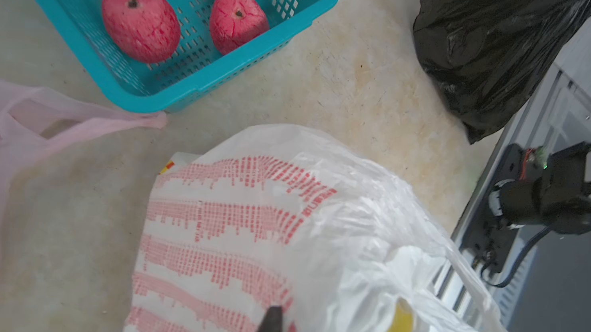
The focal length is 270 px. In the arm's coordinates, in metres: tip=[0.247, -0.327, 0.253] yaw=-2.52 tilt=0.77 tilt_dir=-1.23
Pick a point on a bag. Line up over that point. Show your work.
Bag: pixel (243, 219)
Spot straight below the gripper: (301, 310)
Offset right in the image ≈ -0.019 m
Offset up in the image ≈ 0.031 m
Image right, in the arm's axes = (cos(yaw), sin(yaw)) = (cos(-2.52), sin(-2.52)) = (-0.813, -0.582)
Image up, in the arm's axes = (-sin(yaw), cos(yaw)) = (0.582, -0.813)
Move = offset right · image right + offset up · image up = -0.019 · (-0.813, -0.582) + 0.031 · (0.582, -0.813) = (0.033, -0.014) m
Target = tip + move = (0.247, -0.327) + (0.033, -0.014) = (0.280, -0.341) m
Distance to move = √(0.033² + (-0.014)²) = 0.036 m
Lined up before the move (within 0.02 m)? 0.036 ≥ 0.02, so no
